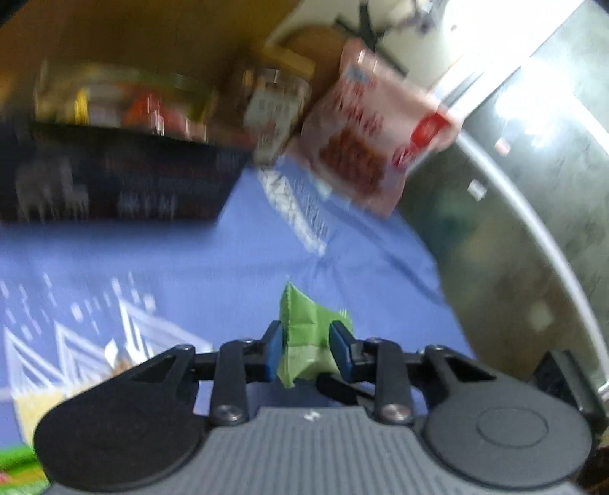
### The green snack packet at (306, 335) or the spot at (349, 55), farther from camera?
the spot at (349, 55)

### The spot at (245, 23) or the spot at (225, 294), farther from camera?
the spot at (245, 23)

### The spot at (83, 227) or the spot at (326, 259), farther from camera?
the spot at (326, 259)

### The spot at (148, 100) or the spot at (501, 154), farther from camera?
the spot at (501, 154)

### how far the spot at (83, 227) from the green snack packet at (306, 335)
Report lengths in centimetres.
17 centimetres

